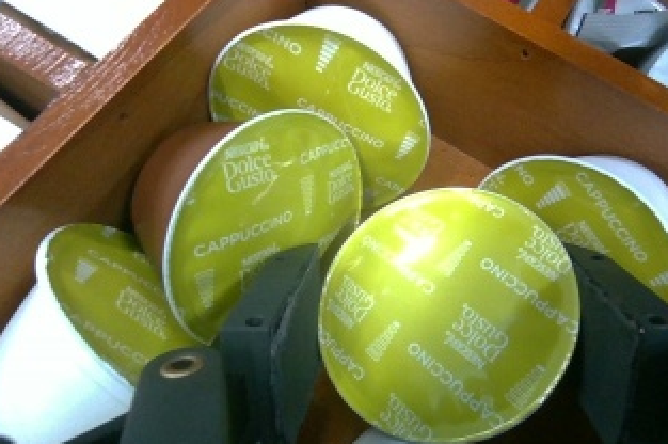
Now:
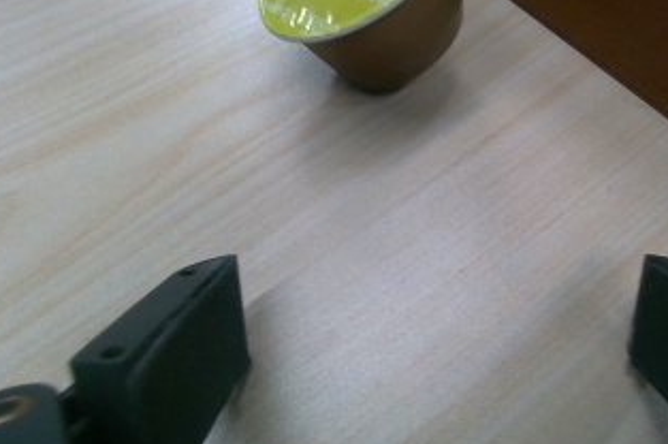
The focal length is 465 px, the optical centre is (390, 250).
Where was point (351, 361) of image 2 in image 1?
out of view
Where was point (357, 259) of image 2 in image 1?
out of view
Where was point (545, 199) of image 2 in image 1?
out of view
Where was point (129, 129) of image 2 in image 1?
out of view
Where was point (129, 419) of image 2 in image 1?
on the gripper
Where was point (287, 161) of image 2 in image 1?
out of view
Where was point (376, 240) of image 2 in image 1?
out of view
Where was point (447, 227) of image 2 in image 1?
out of view
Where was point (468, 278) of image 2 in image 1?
out of view
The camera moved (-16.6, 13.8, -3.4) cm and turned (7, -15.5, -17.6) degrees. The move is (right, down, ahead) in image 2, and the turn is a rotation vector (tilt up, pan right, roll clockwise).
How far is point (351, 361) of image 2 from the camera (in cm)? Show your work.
In image 1: out of view, so can't triangulate
Depth by eye ≈ 10.5 cm
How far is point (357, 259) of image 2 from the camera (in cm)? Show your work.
In image 1: out of view, so can't triangulate
Depth by eye ≈ 11.5 cm
